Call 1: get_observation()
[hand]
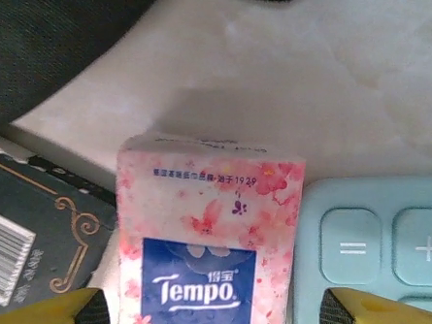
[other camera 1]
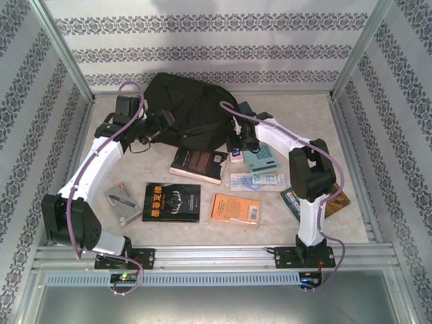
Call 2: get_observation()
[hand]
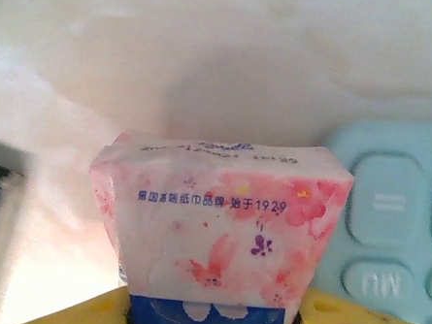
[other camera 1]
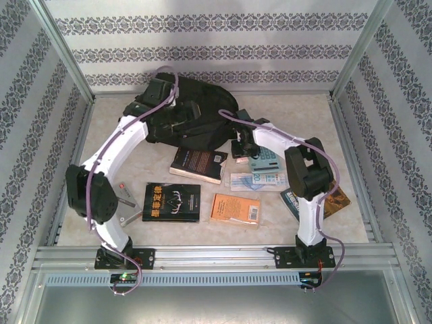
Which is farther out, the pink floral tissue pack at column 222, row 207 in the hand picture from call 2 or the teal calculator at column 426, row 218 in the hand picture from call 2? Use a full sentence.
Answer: Given the pink floral tissue pack at column 222, row 207 in the hand picture from call 2 and the teal calculator at column 426, row 218 in the hand picture from call 2, the farther one from the lens is the teal calculator.
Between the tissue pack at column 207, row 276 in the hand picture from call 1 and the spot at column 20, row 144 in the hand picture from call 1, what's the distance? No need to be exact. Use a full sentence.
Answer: A straight line from the tissue pack at column 207, row 276 in the hand picture from call 1 to the spot at column 20, row 144 in the hand picture from call 1 would be 0.08 metres long.
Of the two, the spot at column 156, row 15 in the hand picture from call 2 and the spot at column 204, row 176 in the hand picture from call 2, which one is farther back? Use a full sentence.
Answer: For the spot at column 156, row 15 in the hand picture from call 2 versus the spot at column 204, row 176 in the hand picture from call 2, the deeper object is the spot at column 156, row 15 in the hand picture from call 2.
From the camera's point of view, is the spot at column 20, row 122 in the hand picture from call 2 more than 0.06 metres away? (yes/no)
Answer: yes
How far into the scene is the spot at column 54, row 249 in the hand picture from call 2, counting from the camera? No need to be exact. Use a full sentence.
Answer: The spot at column 54, row 249 in the hand picture from call 2 sits 0.12 metres from the camera.
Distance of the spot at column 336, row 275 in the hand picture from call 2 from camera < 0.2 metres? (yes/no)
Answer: yes
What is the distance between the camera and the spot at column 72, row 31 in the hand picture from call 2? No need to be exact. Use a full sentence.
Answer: The distance from the camera to the spot at column 72, row 31 in the hand picture from call 2 is 0.11 metres.
